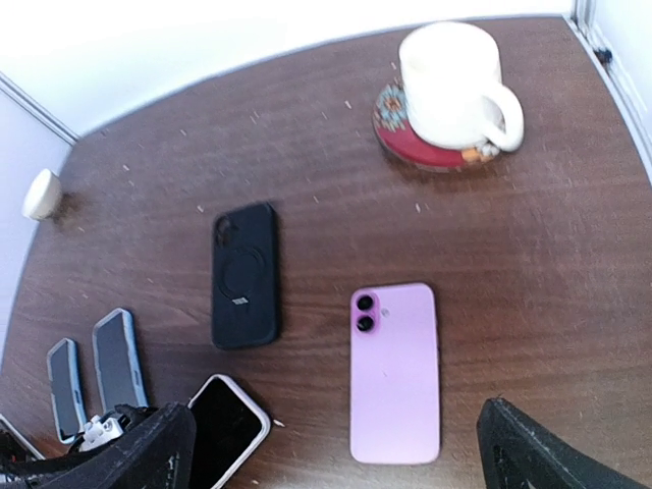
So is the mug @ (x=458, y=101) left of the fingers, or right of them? right
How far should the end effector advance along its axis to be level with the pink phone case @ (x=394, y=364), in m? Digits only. 0.137
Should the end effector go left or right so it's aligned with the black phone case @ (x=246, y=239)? left
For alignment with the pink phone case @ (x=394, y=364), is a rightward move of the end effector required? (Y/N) Y
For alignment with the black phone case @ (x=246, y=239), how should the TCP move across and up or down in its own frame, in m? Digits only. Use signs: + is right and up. [-0.091, -0.053]
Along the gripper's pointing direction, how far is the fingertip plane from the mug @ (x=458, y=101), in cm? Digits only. 22.6
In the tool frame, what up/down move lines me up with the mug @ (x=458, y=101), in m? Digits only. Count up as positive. 0.090
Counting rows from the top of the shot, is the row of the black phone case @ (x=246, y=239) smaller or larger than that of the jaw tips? smaller
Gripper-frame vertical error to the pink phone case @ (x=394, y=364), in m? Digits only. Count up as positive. -0.106
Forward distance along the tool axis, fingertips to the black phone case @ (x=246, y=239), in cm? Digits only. 26.1
